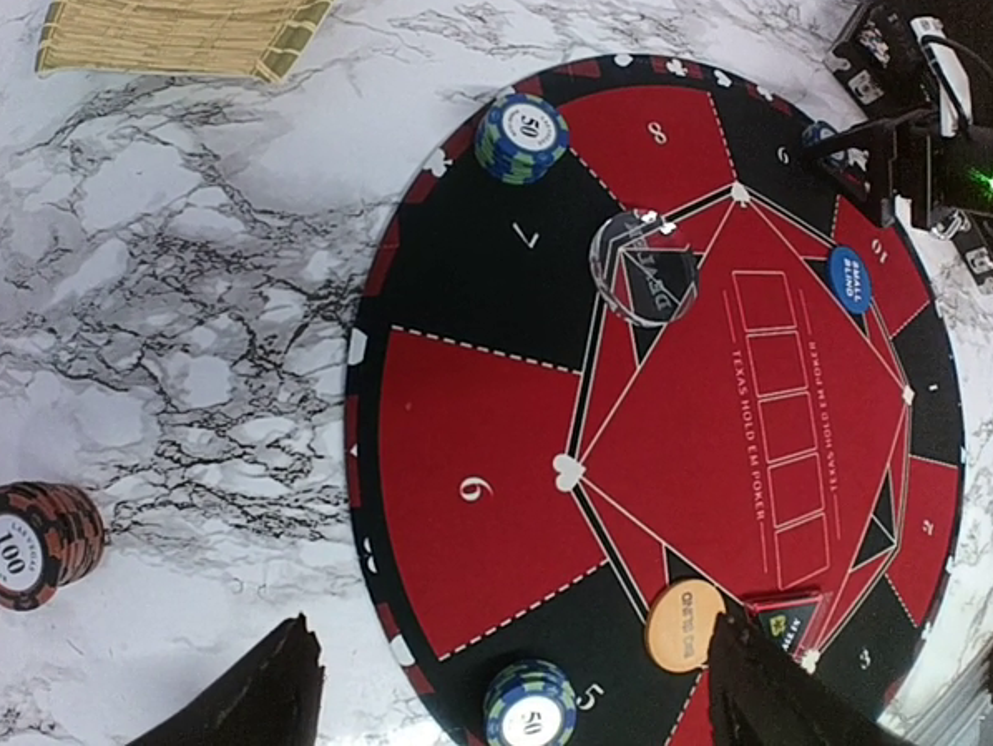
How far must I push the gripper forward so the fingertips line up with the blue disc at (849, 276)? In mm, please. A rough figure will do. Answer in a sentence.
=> The along-axis distance from the fingertips to the blue disc at (849, 276) works out to 267 mm.
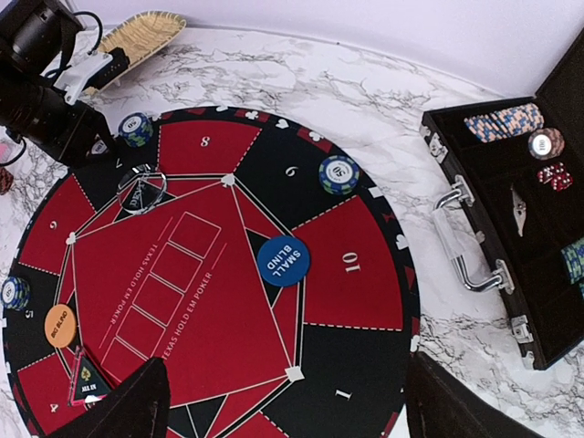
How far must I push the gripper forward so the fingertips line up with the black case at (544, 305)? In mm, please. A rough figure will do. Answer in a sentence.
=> The along-axis distance from the fingertips to the black case at (544, 305) works out to 102 mm.
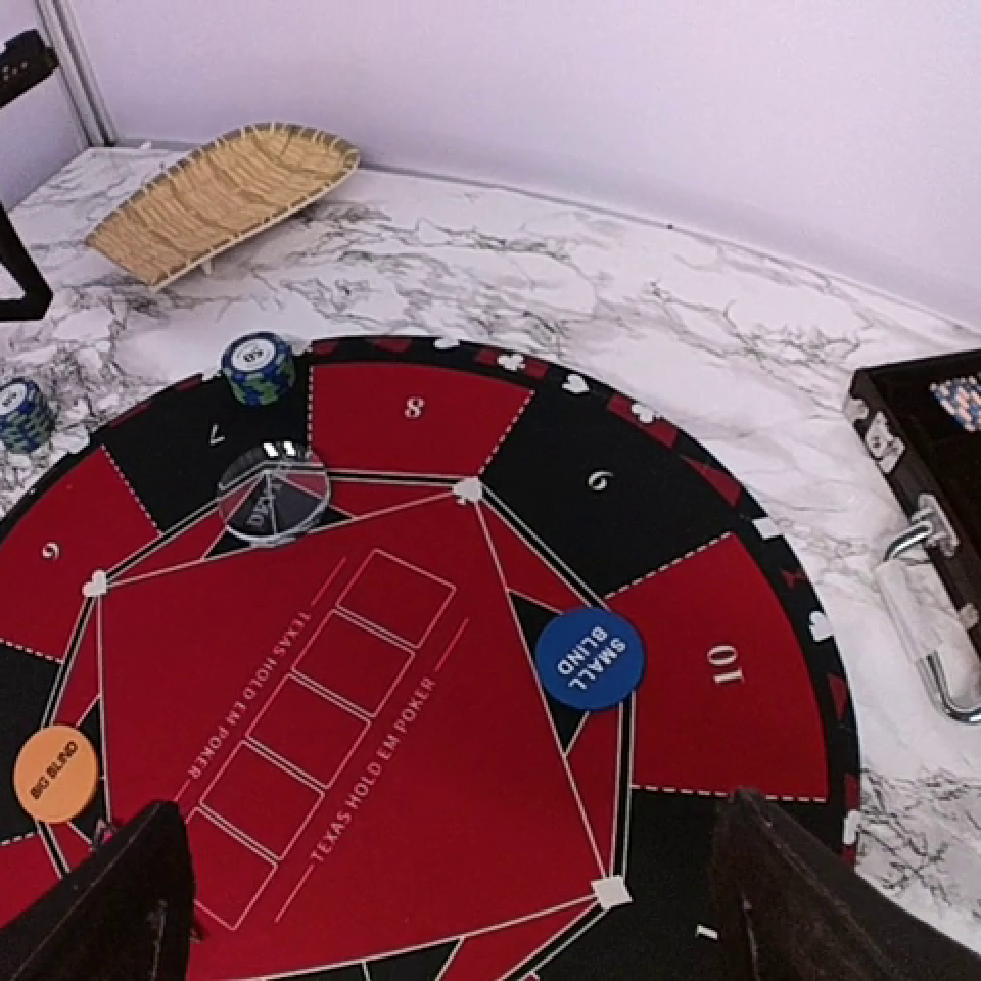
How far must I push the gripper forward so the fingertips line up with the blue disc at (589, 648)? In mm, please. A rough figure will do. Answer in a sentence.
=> The along-axis distance from the fingertips to the blue disc at (589, 648) works out to 177 mm.
